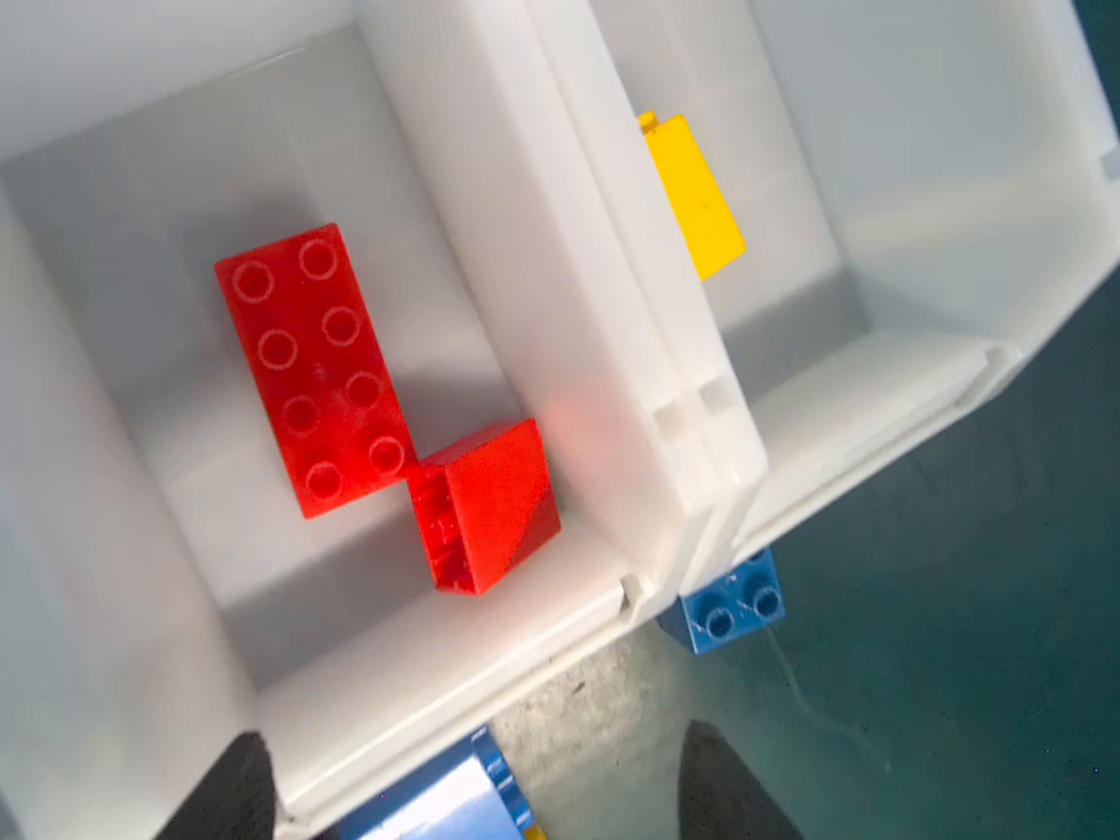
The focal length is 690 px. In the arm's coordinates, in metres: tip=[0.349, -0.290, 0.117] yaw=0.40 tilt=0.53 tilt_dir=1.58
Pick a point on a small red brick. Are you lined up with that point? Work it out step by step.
Small red brick: pixel (485, 506)
Spot straight below the gripper: (388, 537)
Error right in the picture ≈ 0.022 m
Error up in the picture ≈ 0.011 m
Picture right, in the arm's axes = (cos(yaw), sin(yaw)) = (cos(0.40), sin(0.40)) = (0.921, 0.389)
Picture up, in the arm's axes = (-sin(yaw), cos(yaw)) = (-0.389, 0.921)
Move = error right × picture right + error up × picture up = 0.022 × (0.921, 0.389) + 0.011 × (-0.389, 0.921) = (0.016, 0.019) m
Target = tip + move = (0.349, -0.290) + (0.016, 0.019) = (0.365, -0.271) m
Length of the move = √(0.016² + 0.019²) = 0.025 m
Lined up (within 0.02 m)? 0.025 ≥ 0.02, so no
